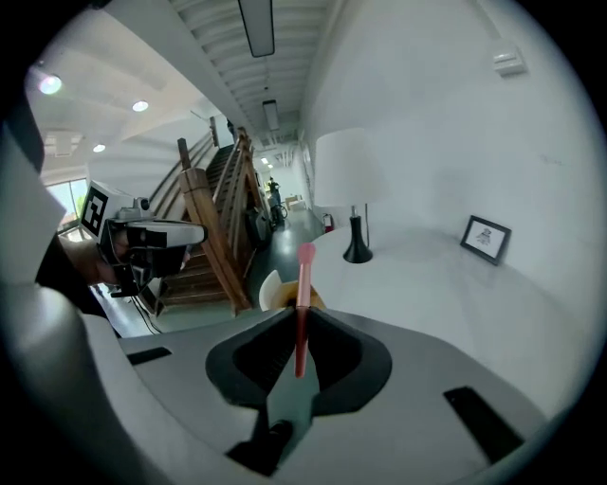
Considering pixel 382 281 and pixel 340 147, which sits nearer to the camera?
pixel 340 147

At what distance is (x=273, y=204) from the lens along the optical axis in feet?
13.646

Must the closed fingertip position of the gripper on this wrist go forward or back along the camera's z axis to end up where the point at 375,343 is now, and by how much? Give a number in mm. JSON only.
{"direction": "back", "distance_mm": 52}

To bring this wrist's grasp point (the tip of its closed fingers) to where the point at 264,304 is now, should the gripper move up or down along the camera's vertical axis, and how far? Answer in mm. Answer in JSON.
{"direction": "down", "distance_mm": 166}

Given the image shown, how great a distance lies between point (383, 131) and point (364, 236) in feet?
2.070

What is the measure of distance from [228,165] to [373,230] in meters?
1.812

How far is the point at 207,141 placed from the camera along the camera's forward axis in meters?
3.267

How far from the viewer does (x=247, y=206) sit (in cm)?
243.4

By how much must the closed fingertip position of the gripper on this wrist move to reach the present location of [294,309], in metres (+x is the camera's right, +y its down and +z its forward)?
(0.002, 0.000, -0.006)

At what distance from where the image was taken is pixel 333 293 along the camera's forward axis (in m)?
0.331

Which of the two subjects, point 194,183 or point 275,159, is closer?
point 194,183

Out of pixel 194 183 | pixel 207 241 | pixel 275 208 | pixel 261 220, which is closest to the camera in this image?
pixel 194 183

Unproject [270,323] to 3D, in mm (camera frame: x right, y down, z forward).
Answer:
(-19, 51, 77)

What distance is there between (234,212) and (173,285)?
1318mm

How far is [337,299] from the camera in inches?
12.15

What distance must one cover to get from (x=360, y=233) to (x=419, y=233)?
31.0cm

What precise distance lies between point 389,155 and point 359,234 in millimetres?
600

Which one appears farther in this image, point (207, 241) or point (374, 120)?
point (207, 241)

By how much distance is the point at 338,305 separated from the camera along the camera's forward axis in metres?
0.293

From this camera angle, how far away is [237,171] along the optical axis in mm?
1958

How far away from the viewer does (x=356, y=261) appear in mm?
422

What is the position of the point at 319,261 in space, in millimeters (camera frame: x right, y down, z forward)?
(59, 79, 475)

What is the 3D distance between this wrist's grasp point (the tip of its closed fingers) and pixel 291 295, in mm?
564

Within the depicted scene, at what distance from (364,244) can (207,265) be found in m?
1.888

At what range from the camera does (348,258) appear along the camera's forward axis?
0.440 metres

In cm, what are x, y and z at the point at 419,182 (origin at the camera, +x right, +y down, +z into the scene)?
(53.5, -25.7, 51.4)

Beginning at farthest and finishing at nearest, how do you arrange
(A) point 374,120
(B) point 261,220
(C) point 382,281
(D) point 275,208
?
(D) point 275,208
(B) point 261,220
(A) point 374,120
(C) point 382,281
